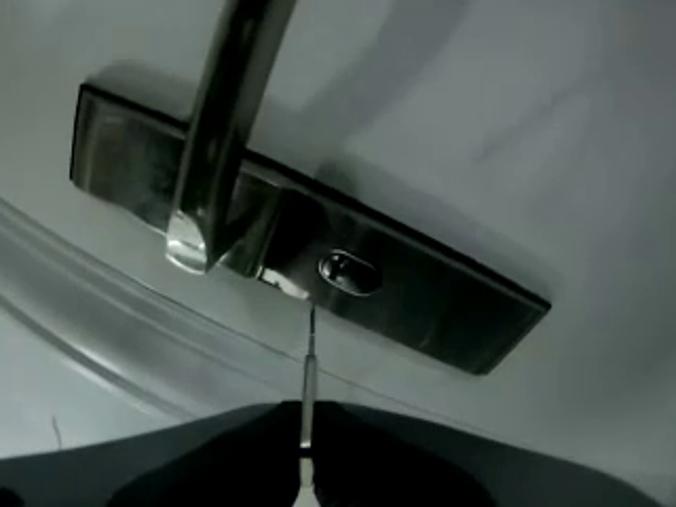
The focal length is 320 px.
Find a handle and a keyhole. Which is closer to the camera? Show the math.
Handle: pixel (235, 100), depth ≈ 10.0 cm
Keyhole: pixel (349, 271), depth ≈ 18.2 cm
Depths: 10.0 < 18.2
Answer: handle
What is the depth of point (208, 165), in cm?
10.9
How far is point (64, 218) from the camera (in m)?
0.217
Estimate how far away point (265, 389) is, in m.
0.243
